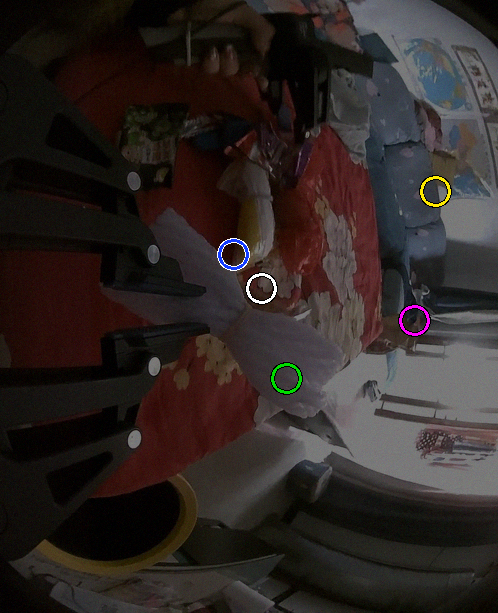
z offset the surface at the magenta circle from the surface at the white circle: 174.3 centimeters
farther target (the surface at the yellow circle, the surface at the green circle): the surface at the yellow circle
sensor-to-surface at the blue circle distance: 21.5 centimeters
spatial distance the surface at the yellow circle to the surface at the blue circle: 287.0 centimeters
